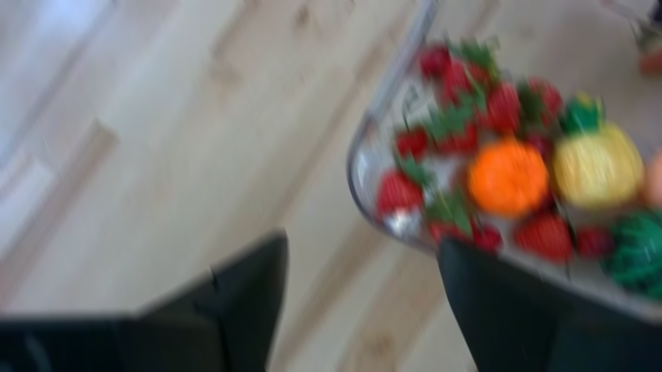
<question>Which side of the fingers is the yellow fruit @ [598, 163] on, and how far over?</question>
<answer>That's 6.3 inches to the right.</answer>
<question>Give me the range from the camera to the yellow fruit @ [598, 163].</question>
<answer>Roughly 8.4 inches from the viewpoint.</answer>
